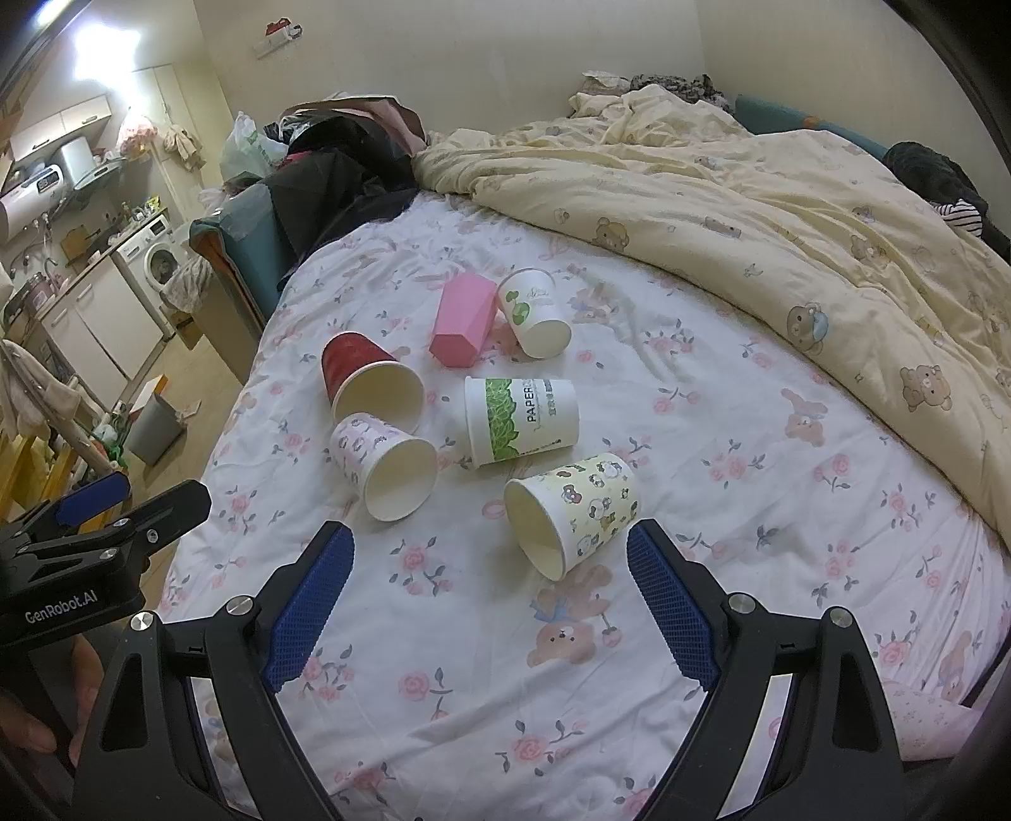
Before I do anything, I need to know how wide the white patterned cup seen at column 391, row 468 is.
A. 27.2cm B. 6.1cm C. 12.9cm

B

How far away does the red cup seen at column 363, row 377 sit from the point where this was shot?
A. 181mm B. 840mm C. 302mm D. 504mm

C

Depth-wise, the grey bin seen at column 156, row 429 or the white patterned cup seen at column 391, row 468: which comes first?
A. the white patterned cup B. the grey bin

A

